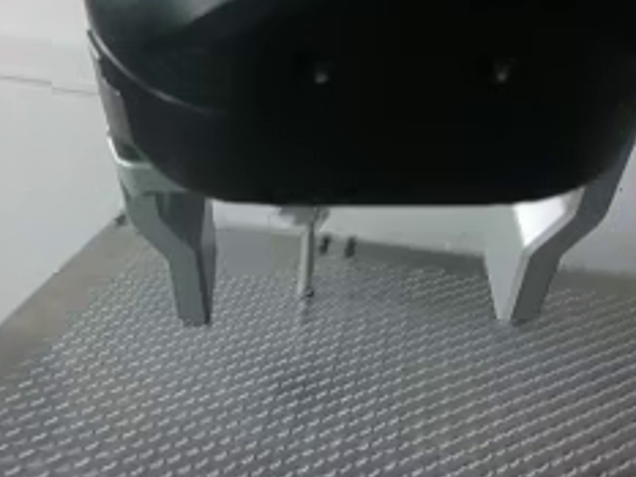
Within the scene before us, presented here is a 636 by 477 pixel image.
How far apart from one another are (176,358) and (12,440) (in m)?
0.160

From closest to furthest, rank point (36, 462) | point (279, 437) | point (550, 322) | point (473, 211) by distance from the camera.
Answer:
point (36, 462) → point (279, 437) → point (550, 322) → point (473, 211)

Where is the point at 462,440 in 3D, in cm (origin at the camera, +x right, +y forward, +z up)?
(11.0, 62.8, -15.4)

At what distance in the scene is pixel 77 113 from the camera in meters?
1.455

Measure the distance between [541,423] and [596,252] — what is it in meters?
0.766

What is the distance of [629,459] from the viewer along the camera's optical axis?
623 millimetres

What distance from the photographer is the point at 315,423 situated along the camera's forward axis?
0.630 meters

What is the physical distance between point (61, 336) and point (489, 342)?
15.28 inches

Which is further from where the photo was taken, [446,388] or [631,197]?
[631,197]

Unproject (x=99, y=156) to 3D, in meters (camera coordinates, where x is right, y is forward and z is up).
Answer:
(-0.391, 1.482, 0.146)

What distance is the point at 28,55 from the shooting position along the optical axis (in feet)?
5.155

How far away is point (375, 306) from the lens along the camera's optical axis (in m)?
0.818

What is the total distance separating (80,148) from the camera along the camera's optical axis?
148.1 centimetres

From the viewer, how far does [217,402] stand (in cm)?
64.8

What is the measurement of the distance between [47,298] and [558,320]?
1.626ft

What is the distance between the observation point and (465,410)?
66.5cm

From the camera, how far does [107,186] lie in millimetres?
1502

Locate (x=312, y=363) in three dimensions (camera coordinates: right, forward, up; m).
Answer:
(-0.005, 0.711, -0.109)

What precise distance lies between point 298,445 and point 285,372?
0.329 feet

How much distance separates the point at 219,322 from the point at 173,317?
44 mm

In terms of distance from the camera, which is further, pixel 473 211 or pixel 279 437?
pixel 473 211

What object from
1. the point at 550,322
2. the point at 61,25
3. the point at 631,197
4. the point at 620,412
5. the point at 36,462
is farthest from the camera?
the point at 61,25

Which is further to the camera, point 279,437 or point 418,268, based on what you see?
point 418,268
